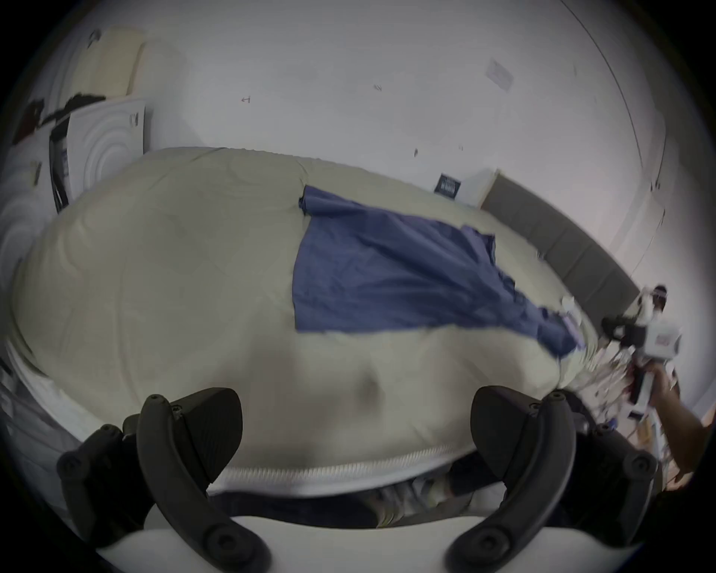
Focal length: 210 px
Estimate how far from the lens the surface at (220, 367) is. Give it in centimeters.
Around 16.6 cm
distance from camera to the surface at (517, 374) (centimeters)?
Around 26.7 cm
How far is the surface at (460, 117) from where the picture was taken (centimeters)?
Around 90.1 cm
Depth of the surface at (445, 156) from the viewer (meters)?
Around 1.080 m
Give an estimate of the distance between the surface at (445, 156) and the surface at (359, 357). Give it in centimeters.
Around 134.9 cm
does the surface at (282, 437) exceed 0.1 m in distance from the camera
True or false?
True
